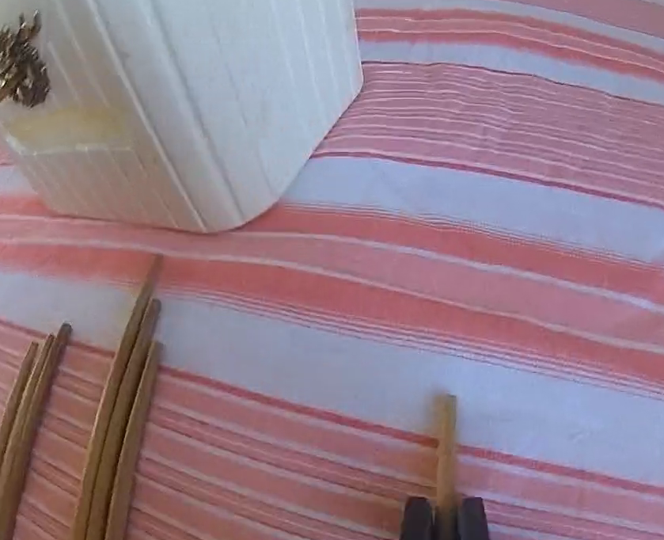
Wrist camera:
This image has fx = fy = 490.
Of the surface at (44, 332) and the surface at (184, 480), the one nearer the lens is the surface at (184, 480).
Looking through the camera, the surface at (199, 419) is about 14.3 cm away.
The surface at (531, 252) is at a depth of 15.3 cm.
